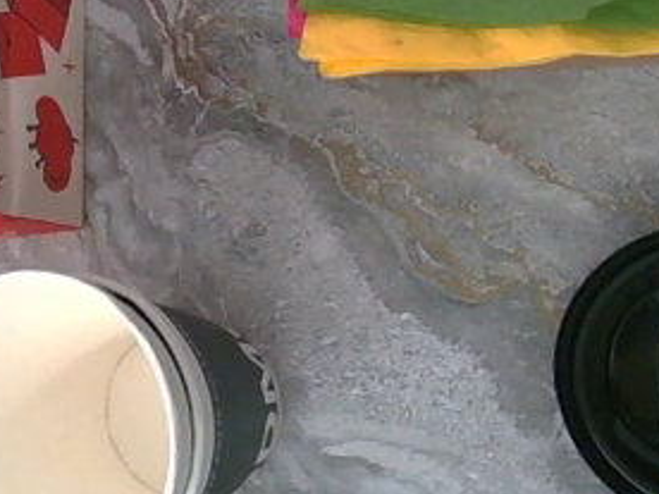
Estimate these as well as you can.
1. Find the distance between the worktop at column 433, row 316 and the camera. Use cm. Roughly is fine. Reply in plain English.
I'd say 34 cm.
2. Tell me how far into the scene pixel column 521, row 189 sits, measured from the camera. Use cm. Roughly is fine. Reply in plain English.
Around 34 cm.
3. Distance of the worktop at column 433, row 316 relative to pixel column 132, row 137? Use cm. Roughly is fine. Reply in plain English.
~14 cm
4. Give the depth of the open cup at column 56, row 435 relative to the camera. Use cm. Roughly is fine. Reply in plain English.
I'd say 32 cm.
